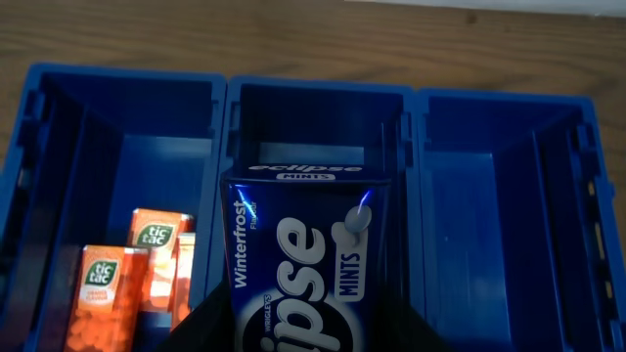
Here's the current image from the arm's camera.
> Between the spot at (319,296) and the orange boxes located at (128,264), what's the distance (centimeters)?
15.8
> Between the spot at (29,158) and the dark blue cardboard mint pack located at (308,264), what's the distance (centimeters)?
15.9
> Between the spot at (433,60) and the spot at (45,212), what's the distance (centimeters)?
28.9
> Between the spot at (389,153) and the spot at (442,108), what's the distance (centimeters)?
3.9
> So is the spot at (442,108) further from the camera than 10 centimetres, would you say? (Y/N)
Y
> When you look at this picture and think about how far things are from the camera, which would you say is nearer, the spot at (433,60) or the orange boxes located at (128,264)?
orange boxes located at (128,264)
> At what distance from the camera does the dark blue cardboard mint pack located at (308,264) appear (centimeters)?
6.9
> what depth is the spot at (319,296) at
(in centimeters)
7.0
